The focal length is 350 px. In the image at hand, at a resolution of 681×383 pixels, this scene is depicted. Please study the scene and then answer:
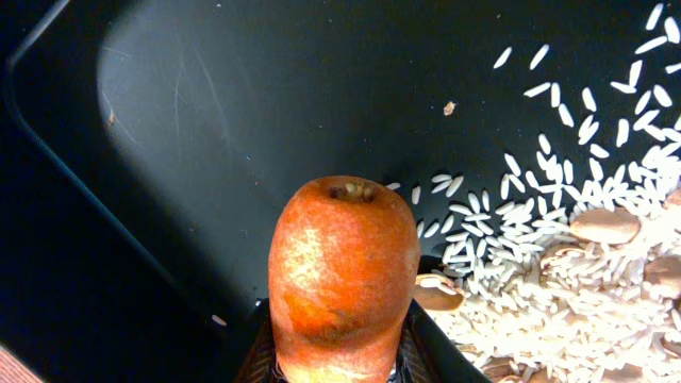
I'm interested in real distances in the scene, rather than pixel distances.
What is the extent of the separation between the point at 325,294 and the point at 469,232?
56mm

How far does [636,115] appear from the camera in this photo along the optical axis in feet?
0.298

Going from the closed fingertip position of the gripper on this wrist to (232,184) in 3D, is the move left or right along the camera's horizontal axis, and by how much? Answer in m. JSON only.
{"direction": "left", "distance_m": 0.033}

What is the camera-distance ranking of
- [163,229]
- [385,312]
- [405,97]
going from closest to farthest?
[385,312] < [405,97] < [163,229]

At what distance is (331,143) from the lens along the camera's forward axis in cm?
10.1

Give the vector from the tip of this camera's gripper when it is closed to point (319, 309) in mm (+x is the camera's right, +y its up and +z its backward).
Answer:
(-3, 10, 26)

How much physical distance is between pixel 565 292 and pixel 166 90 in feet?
0.430

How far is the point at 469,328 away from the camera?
0.108 m

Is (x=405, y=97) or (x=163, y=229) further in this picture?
(x=163, y=229)

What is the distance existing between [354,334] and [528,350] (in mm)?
67

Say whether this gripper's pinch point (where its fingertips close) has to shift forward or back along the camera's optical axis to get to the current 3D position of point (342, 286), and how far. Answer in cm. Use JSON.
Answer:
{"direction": "back", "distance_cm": 2.7}

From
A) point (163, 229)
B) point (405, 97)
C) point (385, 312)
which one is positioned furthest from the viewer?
point (163, 229)

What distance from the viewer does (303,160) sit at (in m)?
0.104

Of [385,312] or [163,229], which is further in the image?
[163,229]

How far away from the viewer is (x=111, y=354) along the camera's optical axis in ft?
0.321

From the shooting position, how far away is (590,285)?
98 millimetres

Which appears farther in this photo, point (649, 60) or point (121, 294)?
point (121, 294)

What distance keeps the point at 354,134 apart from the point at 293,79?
0.076 feet

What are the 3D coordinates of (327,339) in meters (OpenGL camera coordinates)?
(-0.003, -0.030, -0.071)

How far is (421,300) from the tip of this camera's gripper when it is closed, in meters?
0.030

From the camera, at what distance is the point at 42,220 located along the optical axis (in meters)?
0.101

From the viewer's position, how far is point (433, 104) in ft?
0.312

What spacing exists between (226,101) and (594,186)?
0.356 ft

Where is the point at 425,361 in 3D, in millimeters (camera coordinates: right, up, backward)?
(16, -31, -64)

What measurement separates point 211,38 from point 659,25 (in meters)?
0.115

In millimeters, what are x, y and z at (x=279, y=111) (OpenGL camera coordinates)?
(-18, 23, -100)

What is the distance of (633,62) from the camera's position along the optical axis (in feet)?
0.286
